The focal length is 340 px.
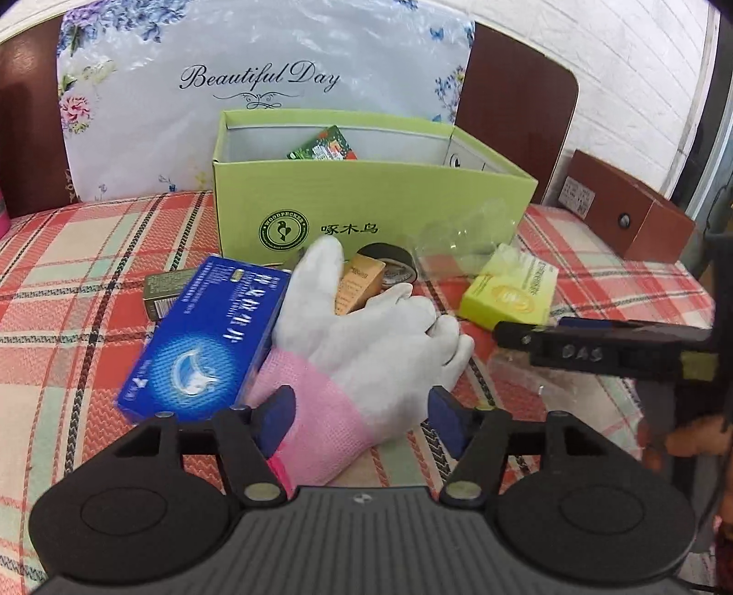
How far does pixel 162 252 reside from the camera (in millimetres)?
246

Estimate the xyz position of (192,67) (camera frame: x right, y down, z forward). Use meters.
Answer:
(-0.175, -0.251, 0.253)

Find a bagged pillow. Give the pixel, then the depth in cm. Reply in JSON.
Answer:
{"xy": [257, 83], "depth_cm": 29.0}

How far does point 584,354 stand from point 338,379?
0.125 metres

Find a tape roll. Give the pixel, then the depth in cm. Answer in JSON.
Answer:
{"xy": [394, 266], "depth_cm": 24.2}

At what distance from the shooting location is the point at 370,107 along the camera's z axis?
0.340m

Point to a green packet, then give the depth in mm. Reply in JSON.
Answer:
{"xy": [325, 145], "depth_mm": 317}

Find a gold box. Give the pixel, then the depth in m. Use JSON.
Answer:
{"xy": [360, 284], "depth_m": 0.212}

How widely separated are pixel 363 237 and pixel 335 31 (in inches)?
9.38

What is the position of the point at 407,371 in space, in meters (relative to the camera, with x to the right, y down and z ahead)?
(0.024, 0.032, 0.172)

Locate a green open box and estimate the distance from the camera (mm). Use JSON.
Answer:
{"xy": [367, 202], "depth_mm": 239}

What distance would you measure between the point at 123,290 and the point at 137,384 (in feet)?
0.404

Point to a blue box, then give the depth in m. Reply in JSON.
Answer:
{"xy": [206, 339], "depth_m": 0.152}

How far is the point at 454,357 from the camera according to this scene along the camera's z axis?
0.198 metres

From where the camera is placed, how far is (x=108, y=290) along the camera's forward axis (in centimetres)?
20.6

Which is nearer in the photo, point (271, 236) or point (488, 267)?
point (271, 236)

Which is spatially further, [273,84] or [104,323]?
[273,84]

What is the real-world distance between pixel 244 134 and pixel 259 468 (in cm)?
33.7

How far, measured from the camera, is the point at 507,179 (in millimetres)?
260

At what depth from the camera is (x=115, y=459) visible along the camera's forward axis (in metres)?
0.059

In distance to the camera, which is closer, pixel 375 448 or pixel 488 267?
pixel 375 448

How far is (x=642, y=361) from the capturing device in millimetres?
117

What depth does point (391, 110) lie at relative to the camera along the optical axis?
1.142 ft
